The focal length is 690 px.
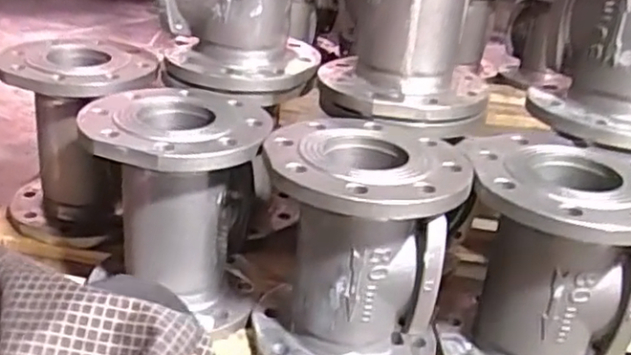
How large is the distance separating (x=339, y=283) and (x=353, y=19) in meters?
0.339

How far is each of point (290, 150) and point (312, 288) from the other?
13.9 centimetres

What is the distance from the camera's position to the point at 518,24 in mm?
1671

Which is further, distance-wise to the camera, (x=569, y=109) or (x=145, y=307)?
(x=569, y=109)

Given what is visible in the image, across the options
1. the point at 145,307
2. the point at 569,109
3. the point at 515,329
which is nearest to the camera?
the point at 145,307

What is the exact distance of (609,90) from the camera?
71.3cm

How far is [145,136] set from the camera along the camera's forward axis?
0.654m

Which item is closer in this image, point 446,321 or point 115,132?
point 115,132

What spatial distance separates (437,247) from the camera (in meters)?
0.660

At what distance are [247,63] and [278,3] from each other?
0.258ft

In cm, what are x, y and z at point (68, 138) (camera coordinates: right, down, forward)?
(-29.9, -4.8, 82.0)

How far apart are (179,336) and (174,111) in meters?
0.548

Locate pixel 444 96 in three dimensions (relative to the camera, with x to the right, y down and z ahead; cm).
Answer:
(13.8, -8.7, 75.9)

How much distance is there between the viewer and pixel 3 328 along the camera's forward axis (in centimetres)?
20.7

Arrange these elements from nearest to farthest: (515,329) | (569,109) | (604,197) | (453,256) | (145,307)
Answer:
(145,307), (604,197), (515,329), (569,109), (453,256)

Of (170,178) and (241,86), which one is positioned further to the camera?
(241,86)

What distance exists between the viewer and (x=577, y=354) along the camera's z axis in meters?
0.692

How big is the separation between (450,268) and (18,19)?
6.543 feet

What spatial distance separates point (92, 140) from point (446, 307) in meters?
0.442

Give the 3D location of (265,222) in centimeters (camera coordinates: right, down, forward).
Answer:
(-6.8, 6.1, 93.4)

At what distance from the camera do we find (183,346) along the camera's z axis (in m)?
0.208

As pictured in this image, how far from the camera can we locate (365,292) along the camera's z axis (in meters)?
0.661

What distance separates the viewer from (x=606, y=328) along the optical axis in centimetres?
68.2
